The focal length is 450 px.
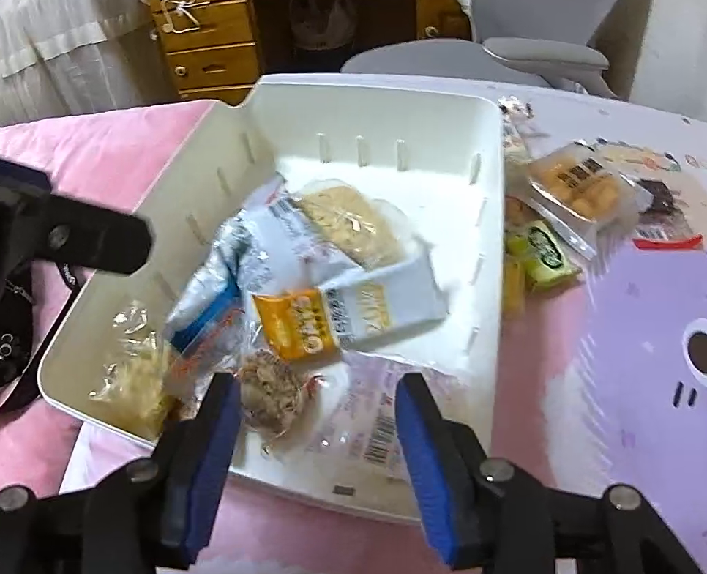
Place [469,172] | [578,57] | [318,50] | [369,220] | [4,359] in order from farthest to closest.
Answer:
[318,50] → [578,57] → [4,359] → [469,172] → [369,220]

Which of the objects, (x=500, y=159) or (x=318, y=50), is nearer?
(x=500, y=159)

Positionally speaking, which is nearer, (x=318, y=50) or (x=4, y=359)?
(x=4, y=359)

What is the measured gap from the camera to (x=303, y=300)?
286 mm

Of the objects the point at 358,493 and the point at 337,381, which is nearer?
the point at 358,493

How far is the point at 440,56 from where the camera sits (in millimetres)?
948

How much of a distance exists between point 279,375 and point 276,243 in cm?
9.1

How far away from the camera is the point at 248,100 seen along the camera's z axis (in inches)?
15.21

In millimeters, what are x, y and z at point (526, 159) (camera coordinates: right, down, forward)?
(166, -118, 389)

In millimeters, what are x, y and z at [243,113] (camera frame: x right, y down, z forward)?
(-103, -165, 393)

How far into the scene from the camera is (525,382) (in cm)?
28.7

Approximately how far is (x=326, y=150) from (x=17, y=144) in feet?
2.701

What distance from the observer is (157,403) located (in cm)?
26.0

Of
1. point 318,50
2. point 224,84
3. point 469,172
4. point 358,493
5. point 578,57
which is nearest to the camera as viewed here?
point 358,493

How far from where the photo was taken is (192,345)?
28.1 centimetres

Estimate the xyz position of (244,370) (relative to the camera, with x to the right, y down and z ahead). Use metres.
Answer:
(-0.066, 0.051, 0.262)

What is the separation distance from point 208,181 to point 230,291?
0.394 feet

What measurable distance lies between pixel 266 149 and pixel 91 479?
0.339 meters

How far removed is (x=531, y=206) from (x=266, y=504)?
0.985 feet

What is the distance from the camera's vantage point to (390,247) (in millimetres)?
340

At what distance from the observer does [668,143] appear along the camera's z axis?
0.438m

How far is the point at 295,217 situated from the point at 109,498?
258mm

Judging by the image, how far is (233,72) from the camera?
1320mm
